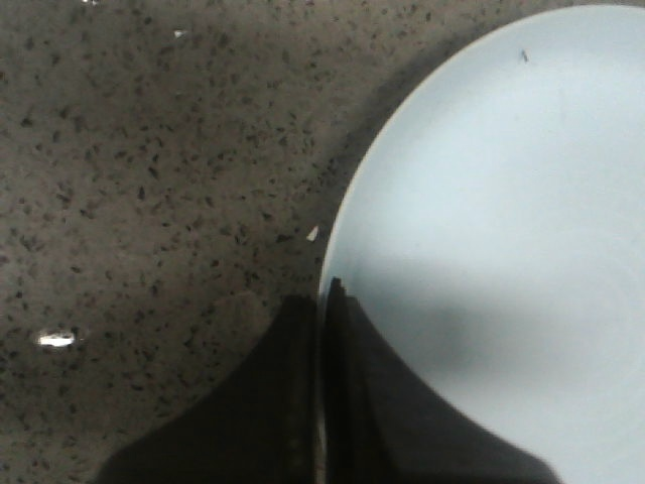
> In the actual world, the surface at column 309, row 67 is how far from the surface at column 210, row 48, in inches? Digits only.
1.1
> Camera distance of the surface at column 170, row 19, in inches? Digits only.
5.4
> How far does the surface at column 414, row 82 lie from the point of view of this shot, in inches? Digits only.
6.0
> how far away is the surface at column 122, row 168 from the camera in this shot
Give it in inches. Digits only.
5.2
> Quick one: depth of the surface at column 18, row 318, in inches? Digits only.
4.9
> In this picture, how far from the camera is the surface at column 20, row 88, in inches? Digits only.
5.0
